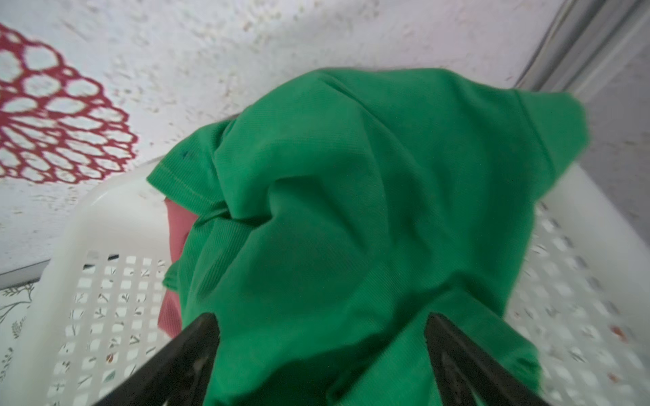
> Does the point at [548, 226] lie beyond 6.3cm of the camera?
Yes.
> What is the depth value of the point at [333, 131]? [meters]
0.136m.
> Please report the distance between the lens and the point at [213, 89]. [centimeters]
18.5cm.
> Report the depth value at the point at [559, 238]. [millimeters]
128mm.
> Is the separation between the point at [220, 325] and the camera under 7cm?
No.
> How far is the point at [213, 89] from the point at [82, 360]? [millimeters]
208mm.
